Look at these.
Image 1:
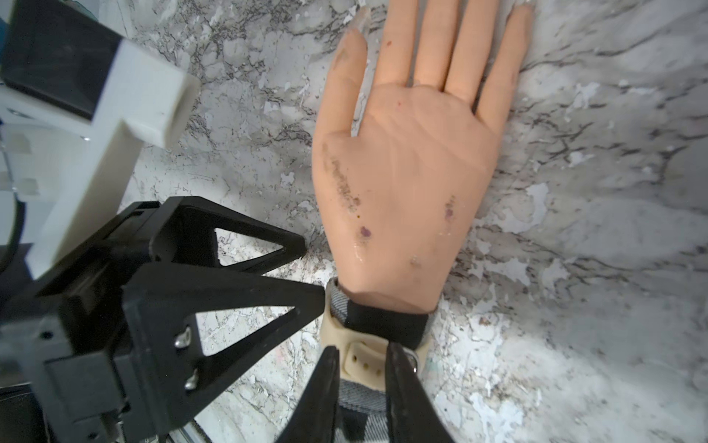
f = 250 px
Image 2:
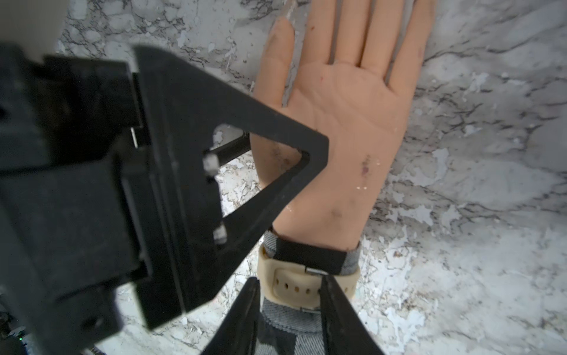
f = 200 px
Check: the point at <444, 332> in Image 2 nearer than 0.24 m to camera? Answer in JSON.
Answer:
{"value": true}
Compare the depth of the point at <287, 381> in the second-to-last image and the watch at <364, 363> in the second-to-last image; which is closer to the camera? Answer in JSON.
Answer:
{"value": "watch at <364, 363> in the second-to-last image"}
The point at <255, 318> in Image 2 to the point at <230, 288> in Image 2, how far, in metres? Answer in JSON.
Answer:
{"value_m": 0.106}
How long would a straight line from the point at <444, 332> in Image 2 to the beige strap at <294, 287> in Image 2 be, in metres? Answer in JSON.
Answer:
{"value_m": 0.113}
